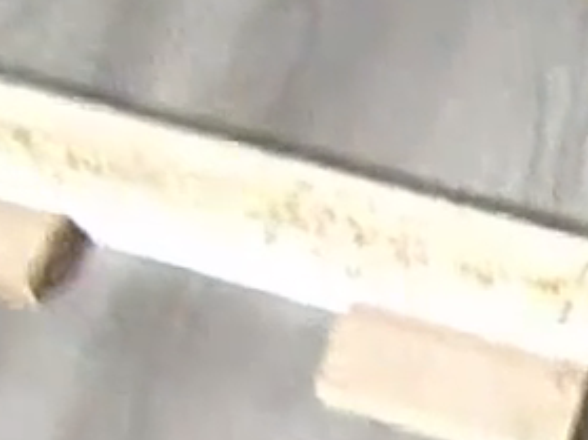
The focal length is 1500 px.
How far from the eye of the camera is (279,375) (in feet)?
1.593

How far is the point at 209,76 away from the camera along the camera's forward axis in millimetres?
539

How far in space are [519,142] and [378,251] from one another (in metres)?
0.075

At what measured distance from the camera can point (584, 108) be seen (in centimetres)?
52.0

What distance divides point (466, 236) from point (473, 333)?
0.031 metres

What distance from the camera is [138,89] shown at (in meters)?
0.541

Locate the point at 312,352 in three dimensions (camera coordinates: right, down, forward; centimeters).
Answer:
(0.6, 4.3, 48.8)

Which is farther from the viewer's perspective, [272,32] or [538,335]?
[272,32]

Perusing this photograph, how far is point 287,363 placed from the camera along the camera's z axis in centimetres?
48.8

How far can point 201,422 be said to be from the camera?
0.478 metres

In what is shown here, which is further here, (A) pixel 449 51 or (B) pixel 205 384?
(A) pixel 449 51

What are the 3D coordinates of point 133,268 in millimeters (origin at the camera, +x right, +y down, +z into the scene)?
(-53, 16, 504)

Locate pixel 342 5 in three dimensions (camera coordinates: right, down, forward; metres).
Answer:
(0.018, -0.079, 0.548)

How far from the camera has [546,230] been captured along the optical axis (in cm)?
47.0

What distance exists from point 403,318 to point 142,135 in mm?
108

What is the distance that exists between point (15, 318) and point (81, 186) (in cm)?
4.9

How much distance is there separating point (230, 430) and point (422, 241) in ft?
0.281

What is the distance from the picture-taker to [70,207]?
0.505 metres

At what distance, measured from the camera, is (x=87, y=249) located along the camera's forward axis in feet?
1.661

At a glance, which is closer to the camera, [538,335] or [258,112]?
[538,335]

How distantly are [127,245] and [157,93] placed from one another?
0.209 feet
